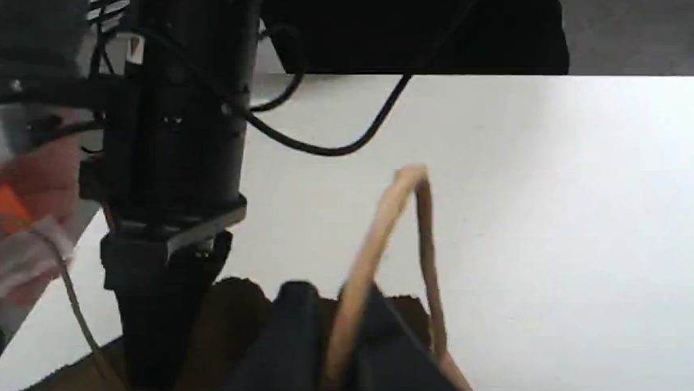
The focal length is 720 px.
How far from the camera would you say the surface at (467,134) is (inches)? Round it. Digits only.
28
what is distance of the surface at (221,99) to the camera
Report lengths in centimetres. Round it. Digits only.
34
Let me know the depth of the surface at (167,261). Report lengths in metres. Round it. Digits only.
0.32
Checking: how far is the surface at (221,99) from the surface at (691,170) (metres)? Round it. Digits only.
0.45
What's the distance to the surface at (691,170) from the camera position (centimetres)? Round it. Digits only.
62
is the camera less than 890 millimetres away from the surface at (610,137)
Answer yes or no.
Yes.
